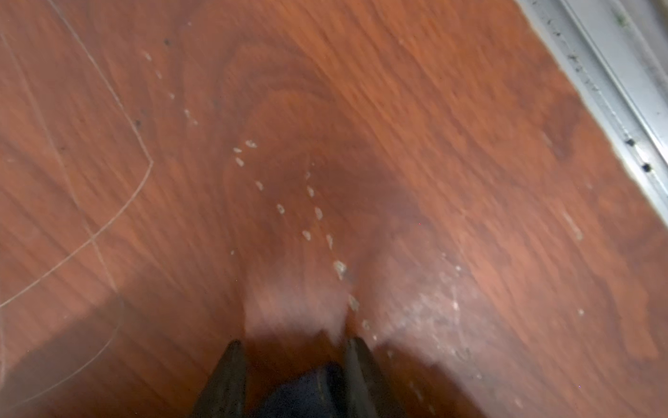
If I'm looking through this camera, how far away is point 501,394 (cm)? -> 10.8 cm or so.
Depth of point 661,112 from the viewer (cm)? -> It's roughly 13.8 cm from the lens.
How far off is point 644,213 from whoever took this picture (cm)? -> It's 9.3 cm away.
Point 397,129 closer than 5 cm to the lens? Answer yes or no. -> no
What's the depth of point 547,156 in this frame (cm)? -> About 8.7 cm from the camera.
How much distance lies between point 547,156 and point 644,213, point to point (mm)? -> Close to 29 mm.
